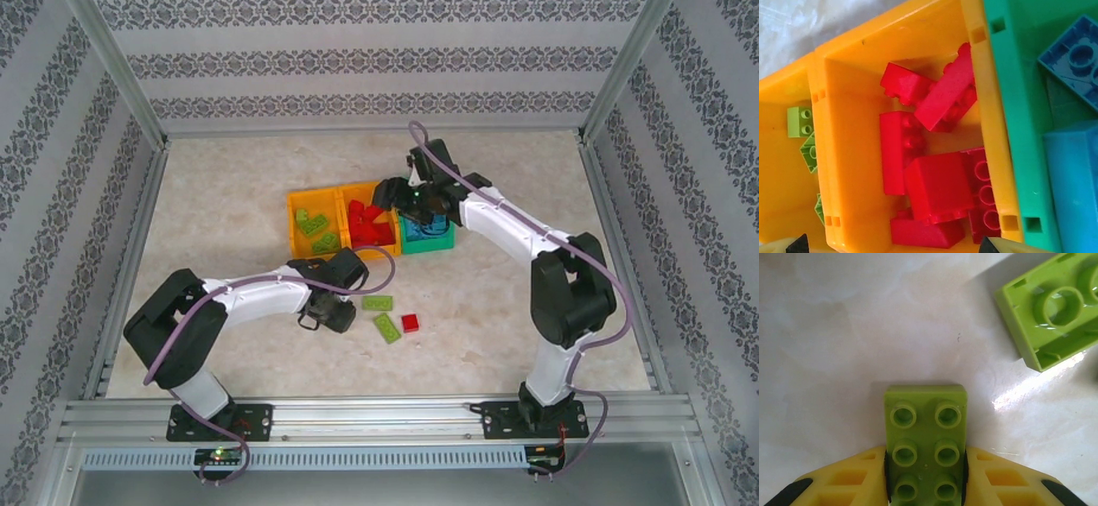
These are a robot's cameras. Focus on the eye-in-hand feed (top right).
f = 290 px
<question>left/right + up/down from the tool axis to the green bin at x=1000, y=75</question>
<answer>1.9 in right and 1.7 in up should do it.</answer>
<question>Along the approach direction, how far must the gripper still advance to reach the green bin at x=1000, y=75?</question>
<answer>Looks like 2.4 in.</answer>
